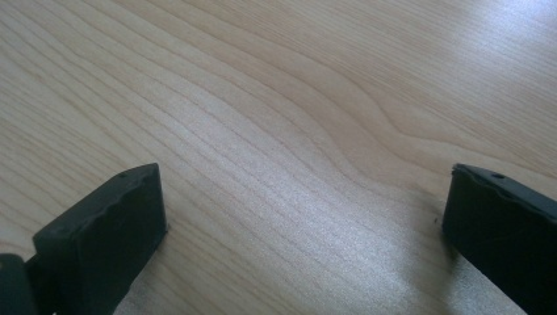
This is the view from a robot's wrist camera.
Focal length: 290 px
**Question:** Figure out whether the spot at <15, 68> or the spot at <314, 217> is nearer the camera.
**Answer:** the spot at <314, 217>

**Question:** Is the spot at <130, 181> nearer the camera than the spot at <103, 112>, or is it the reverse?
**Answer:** the spot at <130, 181>

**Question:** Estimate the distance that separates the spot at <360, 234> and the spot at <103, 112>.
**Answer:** 11.1 cm

